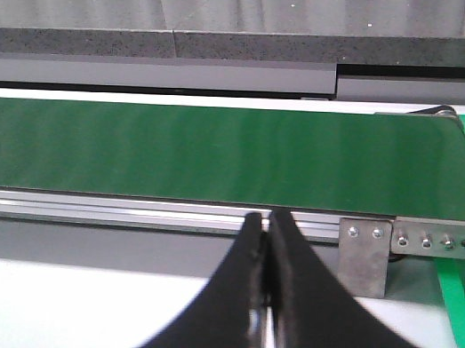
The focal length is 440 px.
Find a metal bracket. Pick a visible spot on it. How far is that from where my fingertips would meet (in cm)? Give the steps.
Where the fingertips would meet: pixel (275, 244), depth ≈ 11.7 cm
Metal bracket: pixel (364, 241), depth ≈ 29.7 cm
Ahead = object depth - fingertip depth = 29.7 - 11.7 = 18.0 cm
Right of the fingertips ≈ 6.5 cm
Down from the fingertips ≈ 4.7 cm
Total distance = √(ahead² + right² + down²) = √(18.0² + 6.5² + 4.7²) = 19.7 cm
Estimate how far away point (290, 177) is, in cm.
33.2
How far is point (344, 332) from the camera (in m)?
0.06
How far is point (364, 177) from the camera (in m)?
0.33
